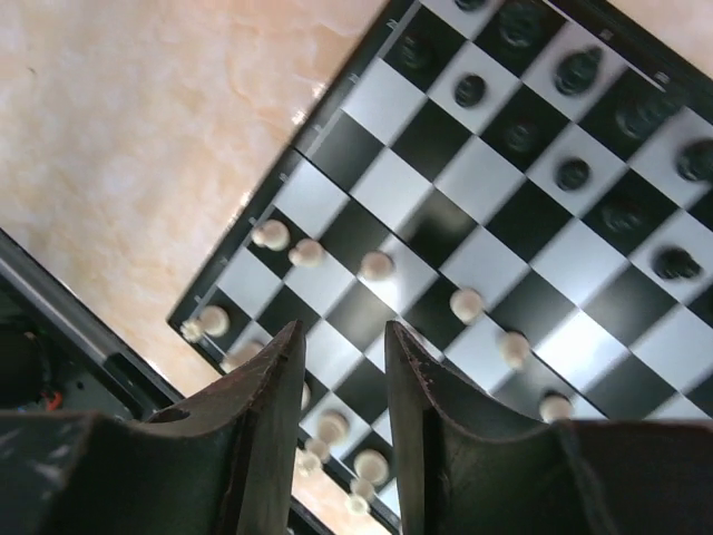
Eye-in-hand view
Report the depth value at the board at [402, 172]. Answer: 22.7cm
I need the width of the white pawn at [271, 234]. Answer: 1.7cm
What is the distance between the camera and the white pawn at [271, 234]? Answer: 25.1cm
